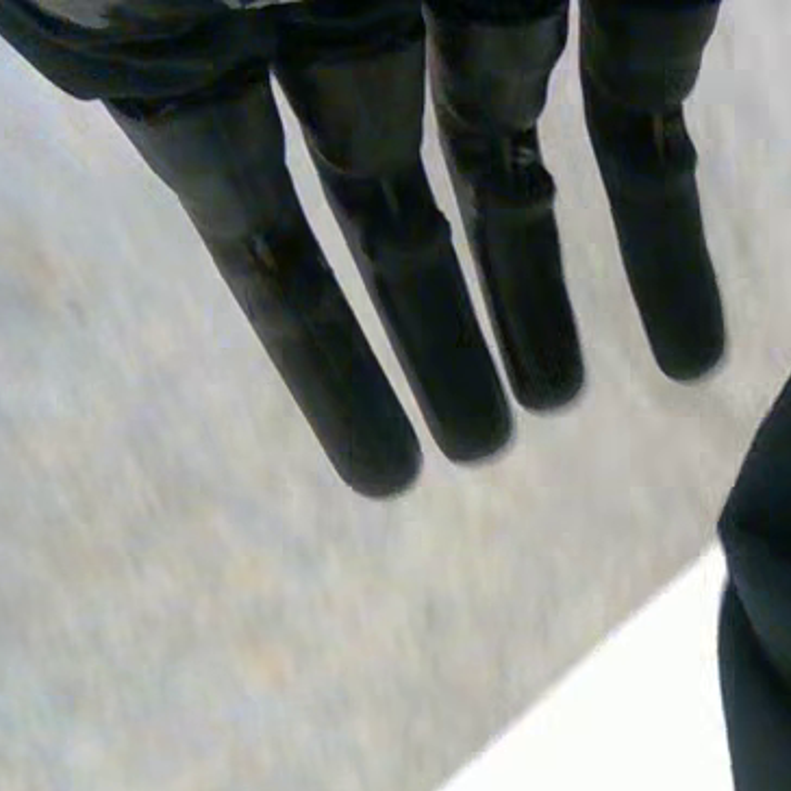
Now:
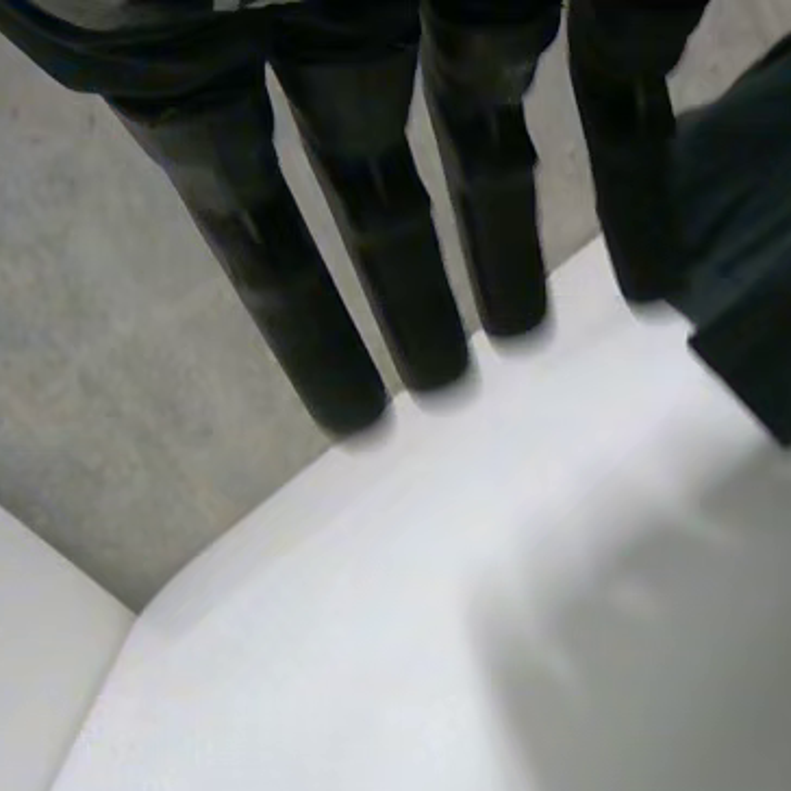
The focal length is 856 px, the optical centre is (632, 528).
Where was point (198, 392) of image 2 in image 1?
out of view
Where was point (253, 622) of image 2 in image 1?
out of view
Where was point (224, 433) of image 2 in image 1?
out of view
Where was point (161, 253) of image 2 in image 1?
[151, 748]
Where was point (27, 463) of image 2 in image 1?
out of view
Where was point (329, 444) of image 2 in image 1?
out of view
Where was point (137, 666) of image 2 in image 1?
out of view
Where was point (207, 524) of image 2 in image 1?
out of view
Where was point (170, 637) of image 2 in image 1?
out of view
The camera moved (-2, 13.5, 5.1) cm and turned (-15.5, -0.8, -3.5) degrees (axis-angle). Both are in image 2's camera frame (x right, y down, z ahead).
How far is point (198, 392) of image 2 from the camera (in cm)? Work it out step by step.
In image 1: out of view, so can't triangulate
Depth by eye ≈ 53.3 cm
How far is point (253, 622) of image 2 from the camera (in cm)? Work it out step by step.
In image 1: out of view, so can't triangulate
Depth by eye ≈ 41.3 cm
